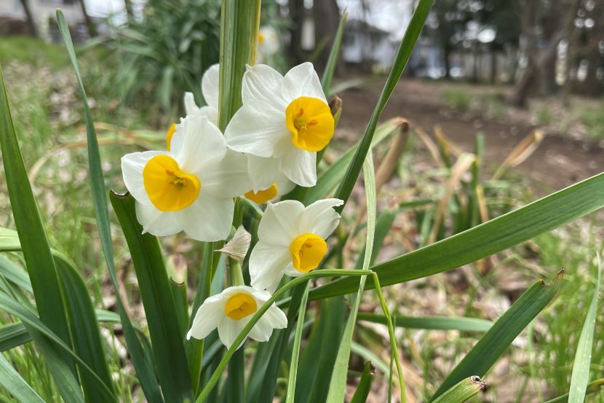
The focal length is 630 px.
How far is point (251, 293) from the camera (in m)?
0.195
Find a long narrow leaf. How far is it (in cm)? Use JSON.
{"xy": [106, 237], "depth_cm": 23.1}
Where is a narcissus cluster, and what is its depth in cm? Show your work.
Pixel: (246, 174)
Opposite edges: (226, 345), (257, 65)
Apparent size = sqrt((257 - 226)^2 + (345 - 65)^2) = 282 px
True size ≈ 8.7 cm
Depth = focal length * true size / apparent size = 630 * 8.7 / 282 = 19.4 cm
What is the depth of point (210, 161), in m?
0.191
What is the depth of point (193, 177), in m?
0.189
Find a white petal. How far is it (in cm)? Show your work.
Pixel: (257, 130)
Opposite edges: (225, 131), (289, 130)
Apparent size = sqrt((289 - 225)^2 + (131 - 130)^2) = 64 px
True size ≈ 1.9 cm
Depth = focal length * true size / apparent size = 630 * 1.9 / 64 = 18.7 cm
